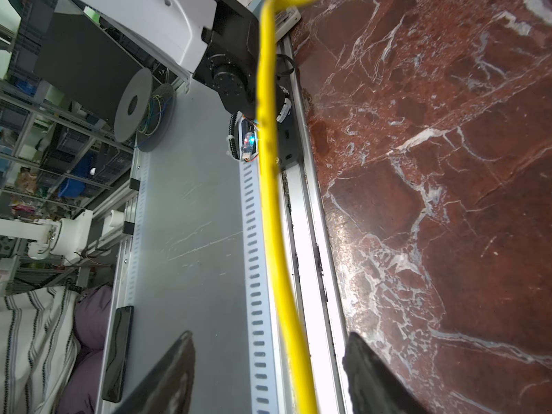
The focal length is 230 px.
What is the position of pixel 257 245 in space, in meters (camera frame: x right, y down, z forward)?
(-0.026, 0.052, 0.329)

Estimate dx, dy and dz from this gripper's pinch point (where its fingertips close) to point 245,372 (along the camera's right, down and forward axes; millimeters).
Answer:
(-33, 143, 196)

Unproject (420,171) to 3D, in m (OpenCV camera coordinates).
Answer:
(0.141, -0.033, 0.235)

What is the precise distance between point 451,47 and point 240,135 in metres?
0.297

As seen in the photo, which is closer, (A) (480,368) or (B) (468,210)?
(A) (480,368)

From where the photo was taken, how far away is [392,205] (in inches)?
9.55

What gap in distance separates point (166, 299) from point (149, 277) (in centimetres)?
9.0

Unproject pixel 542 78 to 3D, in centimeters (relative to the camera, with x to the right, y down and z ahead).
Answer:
(21.7, -9.9, 20.0)

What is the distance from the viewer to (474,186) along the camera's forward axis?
0.681 feet

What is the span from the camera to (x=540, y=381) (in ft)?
0.528

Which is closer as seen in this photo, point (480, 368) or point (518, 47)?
point (480, 368)

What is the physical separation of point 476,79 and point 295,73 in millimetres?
234

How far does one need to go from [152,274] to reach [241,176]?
11.26 inches

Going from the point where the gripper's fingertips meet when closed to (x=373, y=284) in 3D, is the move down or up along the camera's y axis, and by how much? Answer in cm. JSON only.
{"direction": "down", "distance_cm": 2.0}

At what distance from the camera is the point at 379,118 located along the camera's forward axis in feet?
0.898

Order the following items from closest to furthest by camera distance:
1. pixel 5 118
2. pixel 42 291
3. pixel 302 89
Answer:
pixel 302 89 → pixel 42 291 → pixel 5 118

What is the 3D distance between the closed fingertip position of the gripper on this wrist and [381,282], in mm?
175

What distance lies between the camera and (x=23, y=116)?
209.6 centimetres

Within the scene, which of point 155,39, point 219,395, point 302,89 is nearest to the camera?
point 155,39

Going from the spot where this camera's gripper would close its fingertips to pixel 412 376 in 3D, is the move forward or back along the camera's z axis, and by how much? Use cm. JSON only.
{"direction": "forward", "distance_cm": 10.5}

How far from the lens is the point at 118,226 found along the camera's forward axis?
23.27 inches

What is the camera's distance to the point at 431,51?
0.258 m

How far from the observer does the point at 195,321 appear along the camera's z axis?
1.201 ft

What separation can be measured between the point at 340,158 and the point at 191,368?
0.264 m

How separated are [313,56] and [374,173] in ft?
0.707

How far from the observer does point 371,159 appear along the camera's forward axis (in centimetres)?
26.7

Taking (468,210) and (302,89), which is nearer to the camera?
(468,210)
